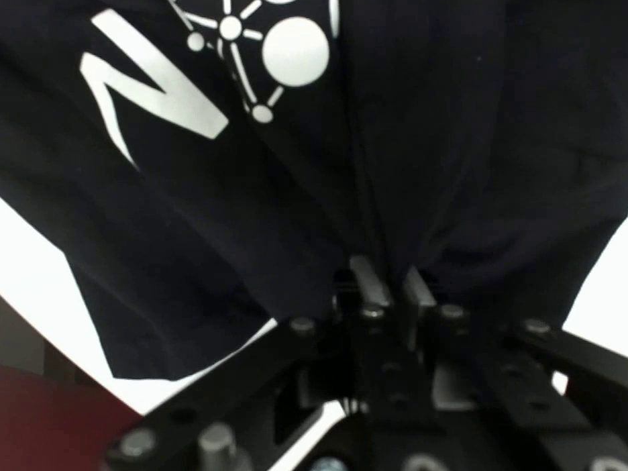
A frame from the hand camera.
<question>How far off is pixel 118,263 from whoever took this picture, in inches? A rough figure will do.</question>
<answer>9 in</answer>
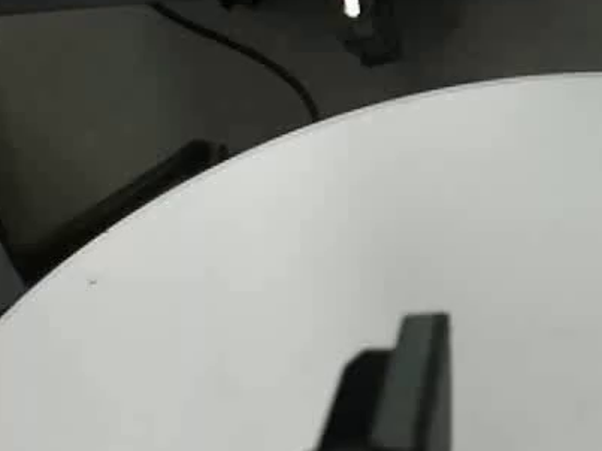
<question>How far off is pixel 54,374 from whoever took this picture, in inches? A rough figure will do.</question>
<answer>25 in</answer>
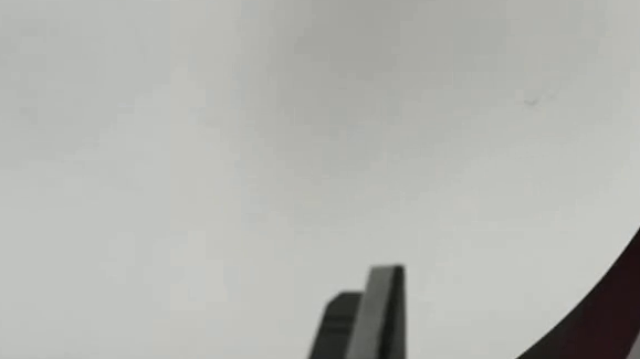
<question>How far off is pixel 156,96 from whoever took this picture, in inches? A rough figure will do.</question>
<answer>23 in</answer>
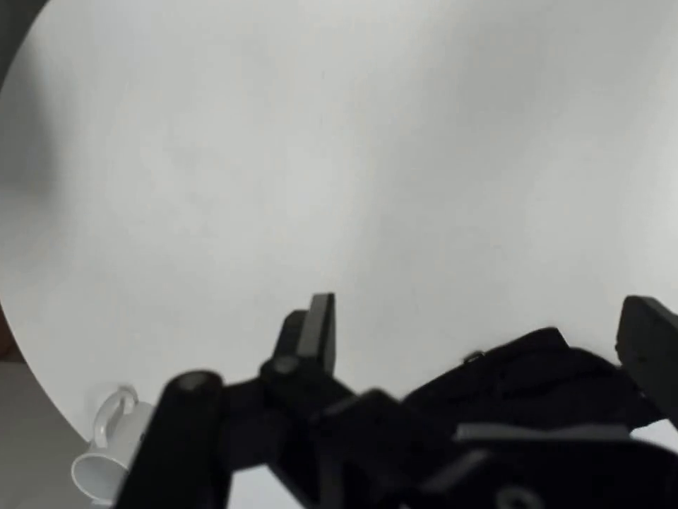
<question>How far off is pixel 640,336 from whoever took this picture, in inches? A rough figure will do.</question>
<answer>6 in</answer>
